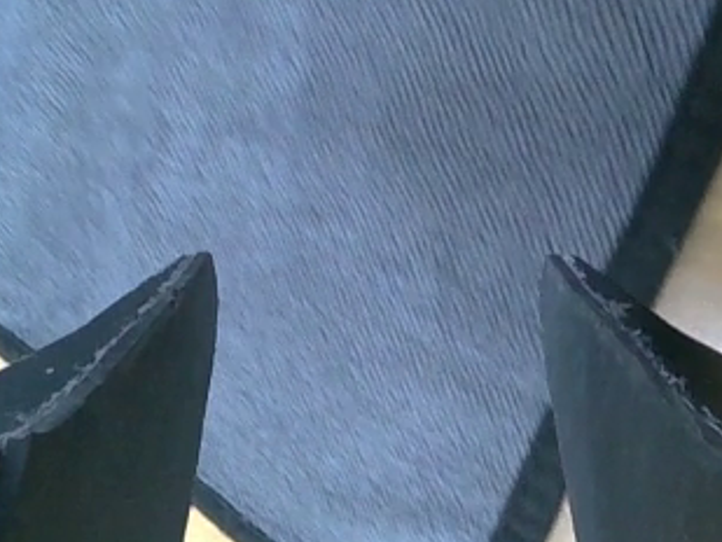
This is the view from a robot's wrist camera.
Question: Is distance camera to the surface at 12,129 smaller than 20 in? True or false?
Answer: True

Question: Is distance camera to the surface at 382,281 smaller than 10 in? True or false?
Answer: True

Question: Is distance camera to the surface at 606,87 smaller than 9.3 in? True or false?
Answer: True

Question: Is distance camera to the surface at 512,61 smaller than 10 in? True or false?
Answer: True

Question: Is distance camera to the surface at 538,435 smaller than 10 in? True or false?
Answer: True

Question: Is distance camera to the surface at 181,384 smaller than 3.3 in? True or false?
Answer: False

